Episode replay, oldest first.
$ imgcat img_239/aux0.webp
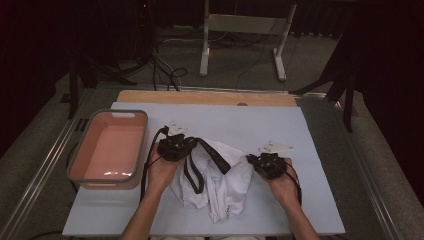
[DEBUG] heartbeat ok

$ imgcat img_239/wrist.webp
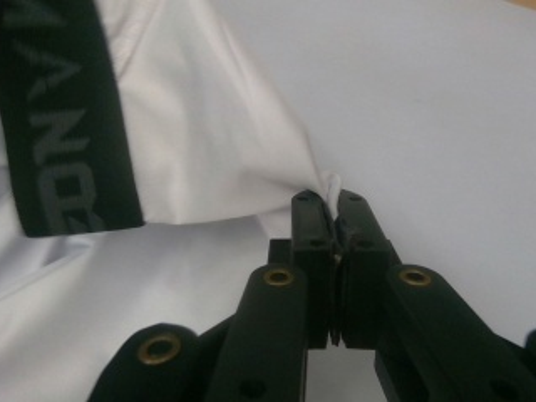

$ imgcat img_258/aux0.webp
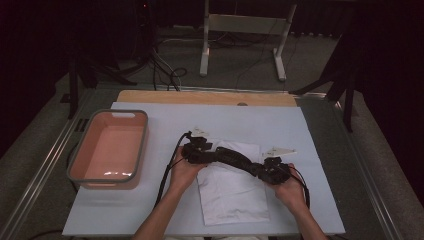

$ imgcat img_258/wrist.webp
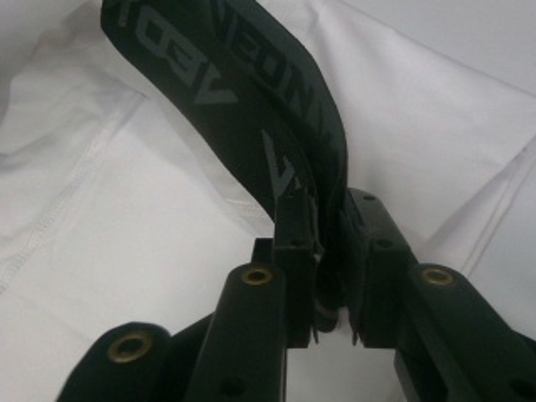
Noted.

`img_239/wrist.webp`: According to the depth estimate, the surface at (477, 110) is 8.5 inches from the camera.
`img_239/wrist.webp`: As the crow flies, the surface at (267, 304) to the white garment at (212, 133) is 3.1 inches.
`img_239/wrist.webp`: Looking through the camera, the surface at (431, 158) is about 7.8 inches away.
